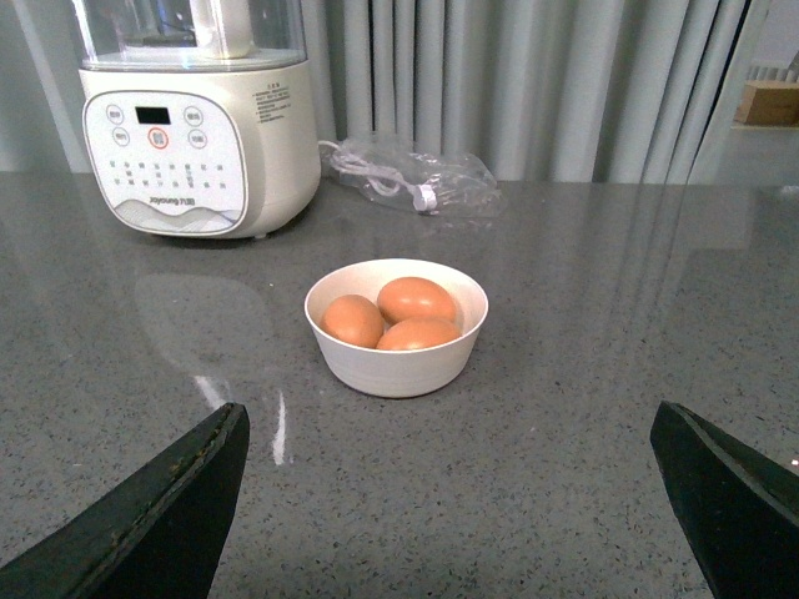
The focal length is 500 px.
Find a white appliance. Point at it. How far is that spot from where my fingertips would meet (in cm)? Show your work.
Where the fingertips would meet: at (439, 417), depth ≈ 10.0 cm
White appliance: at (201, 127), depth ≈ 42.9 cm
Ahead = object depth - fingertip depth = 42.9 - 10.0 = 32.9 cm
Right of the fingertips ≈ -18.1 cm
Down from the fingertips ≈ -17.7 cm
Total distance = √(ahead² + right² + down²) = √(32.9² + (-18.1)² + (-17.7)²) = 41.5 cm
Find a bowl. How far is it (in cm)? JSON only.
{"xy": [378, 373], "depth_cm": 29.2}
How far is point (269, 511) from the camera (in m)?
0.241
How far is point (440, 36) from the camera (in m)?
0.623
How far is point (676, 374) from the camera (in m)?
0.333
